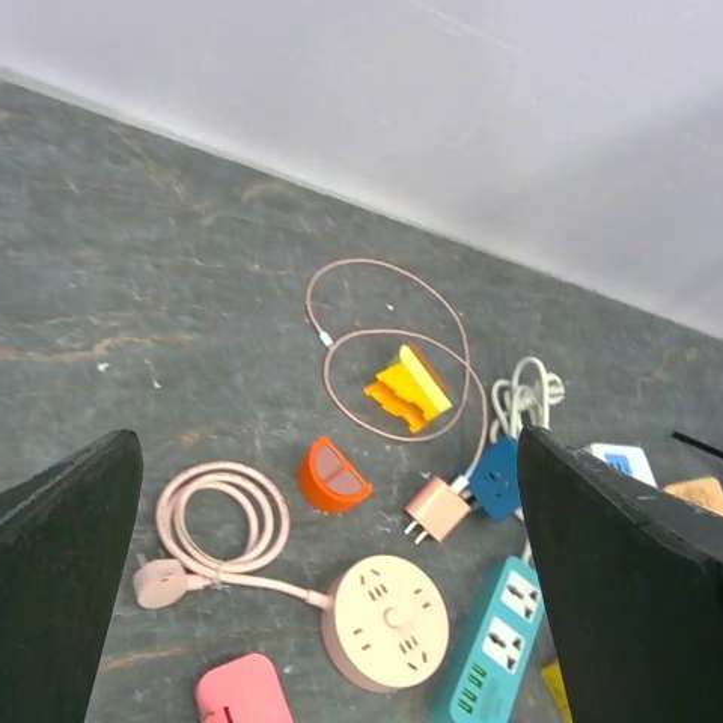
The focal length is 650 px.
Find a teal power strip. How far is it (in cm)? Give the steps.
Pixel: (487, 661)
Endpoints: (462, 635), (529, 657)
Size in pixels = √((529 - 462)² + (657 - 635)²) = 71 px
Actual size ≈ 5.9 cm
Distance = focal length · actual size / size in pixels = 650 · 5.9 / 71 = 54.0 cm
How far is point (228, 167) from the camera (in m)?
0.752
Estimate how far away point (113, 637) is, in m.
0.451
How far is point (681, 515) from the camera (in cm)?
9.3
